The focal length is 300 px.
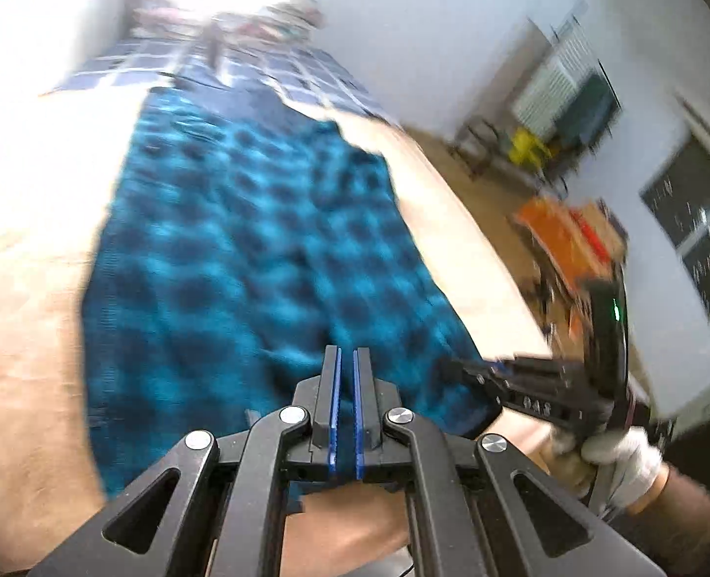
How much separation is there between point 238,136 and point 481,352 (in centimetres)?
48.7

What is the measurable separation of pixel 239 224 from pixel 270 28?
106.9 centimetres

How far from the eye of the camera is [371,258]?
0.376m

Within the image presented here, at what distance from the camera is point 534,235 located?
171.6cm

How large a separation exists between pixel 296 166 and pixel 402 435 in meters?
0.451

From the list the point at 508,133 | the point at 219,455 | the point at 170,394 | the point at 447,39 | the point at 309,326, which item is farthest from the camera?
the point at 508,133

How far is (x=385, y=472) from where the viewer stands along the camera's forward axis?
0.069 m

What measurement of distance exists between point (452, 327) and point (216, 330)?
26.0 centimetres

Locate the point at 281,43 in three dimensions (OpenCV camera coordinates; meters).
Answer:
(-0.284, -0.968, 0.889)

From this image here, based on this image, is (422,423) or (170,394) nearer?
(422,423)

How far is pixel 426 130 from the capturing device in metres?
2.178

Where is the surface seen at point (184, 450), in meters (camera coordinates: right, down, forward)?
(-0.043, 0.041, 0.060)

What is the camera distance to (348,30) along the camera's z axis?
1.292 metres

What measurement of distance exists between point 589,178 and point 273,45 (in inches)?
120.86

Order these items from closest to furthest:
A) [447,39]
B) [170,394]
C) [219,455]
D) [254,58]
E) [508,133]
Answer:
[219,455]
[170,394]
[254,58]
[447,39]
[508,133]

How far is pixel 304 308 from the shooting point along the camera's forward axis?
0.296m

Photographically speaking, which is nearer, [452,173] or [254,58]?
[254,58]

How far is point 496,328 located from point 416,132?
82.91 inches

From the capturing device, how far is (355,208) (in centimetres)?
42.1

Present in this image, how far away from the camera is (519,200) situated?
96.05 inches

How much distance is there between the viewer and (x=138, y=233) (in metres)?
0.230

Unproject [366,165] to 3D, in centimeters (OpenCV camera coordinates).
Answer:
(2.0, -20.2, 47.3)

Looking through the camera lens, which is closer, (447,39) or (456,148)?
(447,39)
